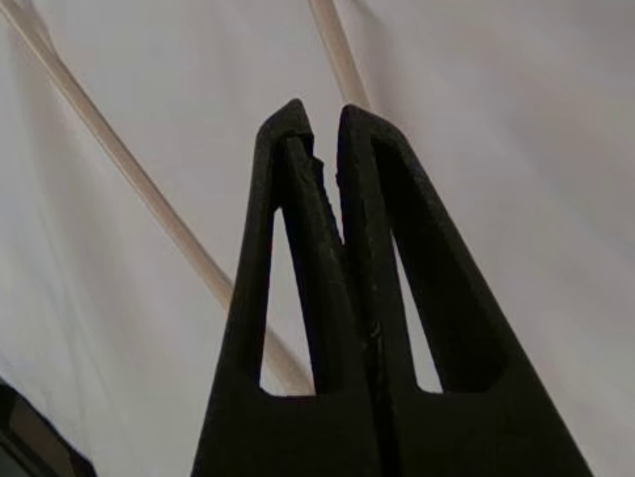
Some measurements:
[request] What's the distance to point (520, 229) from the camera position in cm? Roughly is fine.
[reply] 14
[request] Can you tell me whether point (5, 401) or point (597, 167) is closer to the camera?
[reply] point (597, 167)
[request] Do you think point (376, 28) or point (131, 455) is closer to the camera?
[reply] point (376, 28)
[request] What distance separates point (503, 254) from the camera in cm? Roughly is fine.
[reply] 15
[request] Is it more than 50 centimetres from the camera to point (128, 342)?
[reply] No.
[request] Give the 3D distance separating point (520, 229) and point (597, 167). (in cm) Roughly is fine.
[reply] 2
